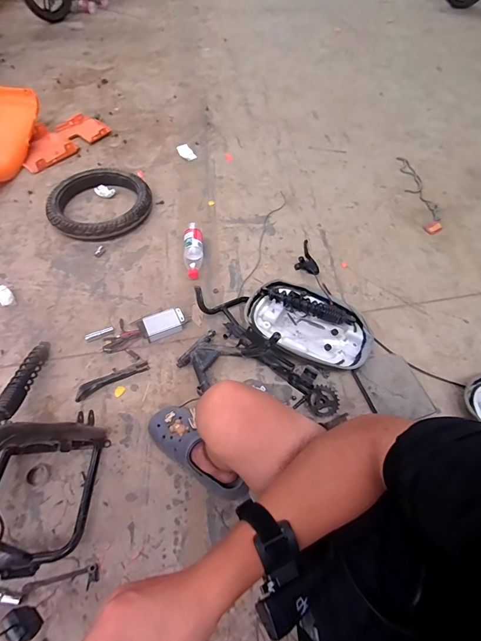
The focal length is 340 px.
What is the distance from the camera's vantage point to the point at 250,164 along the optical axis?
4.820ft

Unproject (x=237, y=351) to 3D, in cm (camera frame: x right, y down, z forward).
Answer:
(-0.9, 8.7, 93.0)

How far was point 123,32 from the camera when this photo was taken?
2.139 m

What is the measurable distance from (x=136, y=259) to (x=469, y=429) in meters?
1.075

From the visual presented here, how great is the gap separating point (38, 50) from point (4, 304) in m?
1.899

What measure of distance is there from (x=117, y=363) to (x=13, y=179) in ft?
3.207

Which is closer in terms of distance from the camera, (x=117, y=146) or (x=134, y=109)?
(x=117, y=146)

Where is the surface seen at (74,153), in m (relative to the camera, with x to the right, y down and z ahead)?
(-0.711, -0.719, 1.441)

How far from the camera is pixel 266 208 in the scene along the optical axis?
4.337 ft

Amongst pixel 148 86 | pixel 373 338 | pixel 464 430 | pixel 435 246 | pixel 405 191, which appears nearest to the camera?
pixel 464 430

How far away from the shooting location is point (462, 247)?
122.0cm

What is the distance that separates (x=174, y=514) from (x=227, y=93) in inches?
75.51

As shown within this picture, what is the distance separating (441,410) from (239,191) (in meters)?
1.054

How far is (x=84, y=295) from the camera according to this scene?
105.7cm

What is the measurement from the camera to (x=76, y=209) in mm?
1266

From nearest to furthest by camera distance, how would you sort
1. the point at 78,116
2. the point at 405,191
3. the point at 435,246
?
the point at 435,246, the point at 405,191, the point at 78,116

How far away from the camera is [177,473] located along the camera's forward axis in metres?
0.787

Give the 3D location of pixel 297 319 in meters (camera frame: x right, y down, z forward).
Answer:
(0.174, -0.004, 1.021)

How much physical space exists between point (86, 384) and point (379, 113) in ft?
5.962

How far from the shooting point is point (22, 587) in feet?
2.190

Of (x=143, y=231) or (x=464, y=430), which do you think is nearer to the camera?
(x=464, y=430)

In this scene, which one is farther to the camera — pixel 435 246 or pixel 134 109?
pixel 134 109

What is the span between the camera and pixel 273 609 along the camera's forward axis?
294mm
